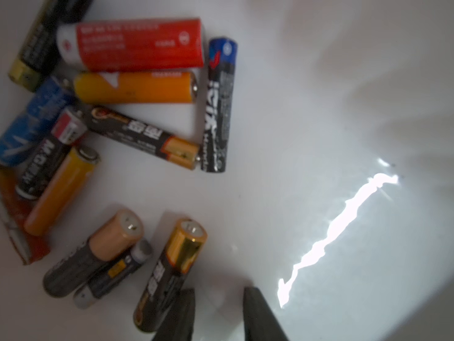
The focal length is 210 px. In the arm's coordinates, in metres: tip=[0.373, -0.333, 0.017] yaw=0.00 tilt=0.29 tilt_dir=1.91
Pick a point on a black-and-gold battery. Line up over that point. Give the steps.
Black-and-gold battery: at (168, 274)
Going straight down, the gripper lands at: (218, 289)
Offset right in the image: about -0.018 m
Offset up in the image: about 0.018 m
Image right, in the arm's axes = (cos(yaw), sin(yaw)) = (cos(0.00), sin(0.00)) = (1.000, 0.000)
Image up, in the arm's axes = (-sin(yaw), cos(yaw)) = (0.000, 1.000)
Move = offset right * image right + offset up * image up = -0.018 * (1.000, 0.000) + 0.018 * (0.000, 1.000) = (-0.018, 0.018) m
New position = tip + move = (0.373, -0.333) + (-0.018, 0.018) = (0.355, -0.315) m
Length of the move = sqrt((-0.018)^2 + 0.018^2) = 0.025 m
Lined up before moving (within 0.02 m)? 0.025 >= 0.02, so no
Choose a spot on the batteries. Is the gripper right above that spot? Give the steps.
Batteries: at (139, 87)
Going straight down, the gripper lands at: (218, 289)
Offset right in the image: about -0.027 m
Offset up in the image: about 0.085 m
Image right, in the arm's axes = (cos(yaw), sin(yaw)) = (cos(0.00), sin(0.00)) = (1.000, 0.000)
Image up, in the arm's axes = (-sin(yaw), cos(yaw)) = (0.000, 1.000)
Move = offset right * image right + offset up * image up = -0.027 * (1.000, 0.000) + 0.085 * (0.000, 1.000) = (-0.027, 0.085) m
New position = tip + move = (0.373, -0.333) + (-0.027, 0.085) = (0.346, -0.248) m
Length of the move = sqrt((-0.027)^2 + 0.085^2) = 0.089 m
Lined up (within 0.02 m)? 0.089 >= 0.02, so no
